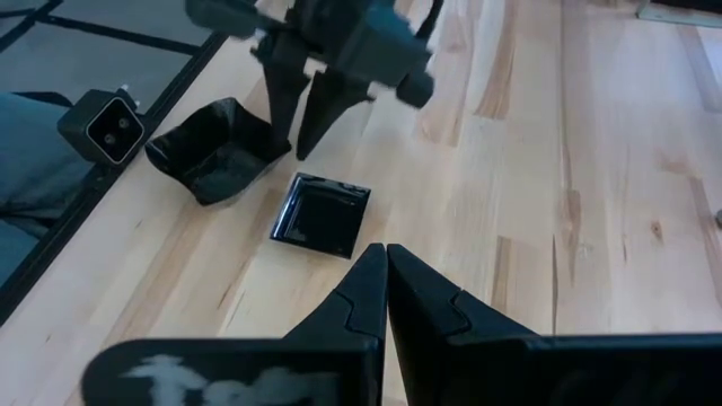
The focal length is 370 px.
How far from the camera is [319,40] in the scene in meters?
0.237

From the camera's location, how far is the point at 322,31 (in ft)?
0.765

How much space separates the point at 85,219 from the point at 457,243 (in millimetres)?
293

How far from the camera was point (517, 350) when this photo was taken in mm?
38

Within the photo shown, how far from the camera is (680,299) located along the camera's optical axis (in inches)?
10.51

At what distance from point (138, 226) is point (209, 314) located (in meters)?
0.097

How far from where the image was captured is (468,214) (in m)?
0.301

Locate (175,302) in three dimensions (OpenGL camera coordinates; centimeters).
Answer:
(-12.8, -7.1, -25.5)

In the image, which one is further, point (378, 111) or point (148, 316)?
point (378, 111)

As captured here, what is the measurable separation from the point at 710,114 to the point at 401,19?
370 mm

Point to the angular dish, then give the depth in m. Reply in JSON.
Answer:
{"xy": [216, 152], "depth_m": 0.322}

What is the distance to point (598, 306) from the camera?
26.3cm

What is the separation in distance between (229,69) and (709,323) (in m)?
0.465

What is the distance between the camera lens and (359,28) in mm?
205

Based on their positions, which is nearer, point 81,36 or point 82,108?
point 82,108

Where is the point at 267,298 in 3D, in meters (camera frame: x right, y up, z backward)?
(-0.064, -0.069, -0.259)

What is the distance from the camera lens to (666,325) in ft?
0.843
